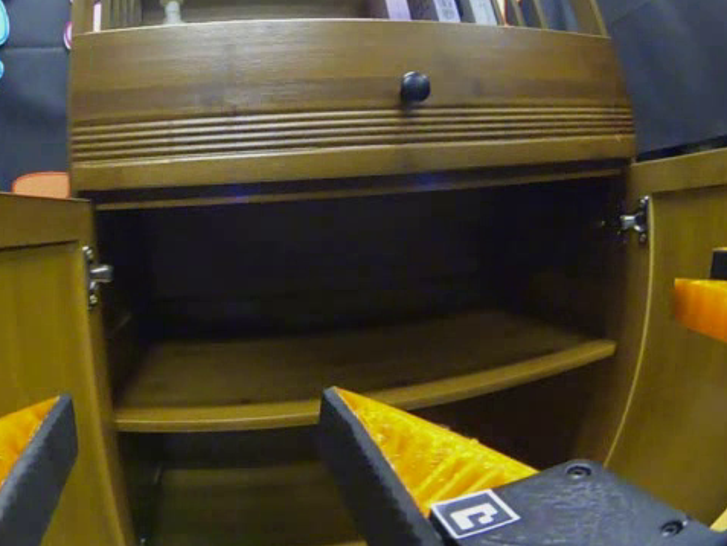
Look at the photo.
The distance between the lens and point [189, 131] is 30.8 centimeters.
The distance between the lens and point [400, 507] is 9.2 centimeters.
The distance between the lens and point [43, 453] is 9.9 centimeters.
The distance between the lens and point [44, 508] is 9.4 centimeters.
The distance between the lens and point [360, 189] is 35.6 centimeters.
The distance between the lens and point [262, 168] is 32.6 centimeters.
